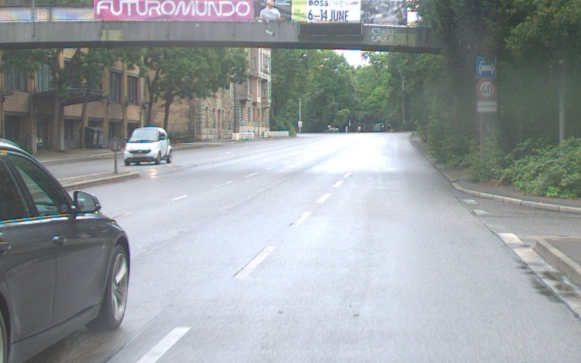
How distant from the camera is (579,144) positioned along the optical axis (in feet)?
86.6

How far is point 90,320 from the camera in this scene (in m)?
7.66

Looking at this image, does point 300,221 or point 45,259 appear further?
point 300,221

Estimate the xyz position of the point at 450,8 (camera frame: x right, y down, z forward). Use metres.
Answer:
(4.74, -4.88, 31.60)

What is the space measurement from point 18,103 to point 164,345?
230 ft

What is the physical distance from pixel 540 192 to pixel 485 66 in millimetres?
6951

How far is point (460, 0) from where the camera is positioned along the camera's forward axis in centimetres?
3147

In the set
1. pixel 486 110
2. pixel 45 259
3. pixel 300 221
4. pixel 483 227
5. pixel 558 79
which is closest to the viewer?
pixel 45 259

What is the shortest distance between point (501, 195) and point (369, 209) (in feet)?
16.2

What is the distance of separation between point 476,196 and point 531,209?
4034 mm

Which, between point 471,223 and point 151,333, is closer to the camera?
point 151,333

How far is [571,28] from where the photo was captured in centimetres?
2891

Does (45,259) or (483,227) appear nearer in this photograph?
(45,259)

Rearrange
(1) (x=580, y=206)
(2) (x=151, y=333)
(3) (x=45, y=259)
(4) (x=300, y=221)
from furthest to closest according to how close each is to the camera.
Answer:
(1) (x=580, y=206)
(4) (x=300, y=221)
(2) (x=151, y=333)
(3) (x=45, y=259)

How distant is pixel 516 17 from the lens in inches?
1164

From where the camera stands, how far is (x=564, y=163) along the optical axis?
80.9 ft

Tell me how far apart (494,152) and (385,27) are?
13.7 m

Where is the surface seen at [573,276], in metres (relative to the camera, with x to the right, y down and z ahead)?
(3.00, 0.98, 11.31)

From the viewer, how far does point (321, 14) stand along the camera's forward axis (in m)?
42.2

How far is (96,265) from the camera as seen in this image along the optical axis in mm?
7764

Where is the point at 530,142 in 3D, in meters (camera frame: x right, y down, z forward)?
(6.40, -0.98, 28.40)

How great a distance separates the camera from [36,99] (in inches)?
3084

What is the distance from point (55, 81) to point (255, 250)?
5718 cm
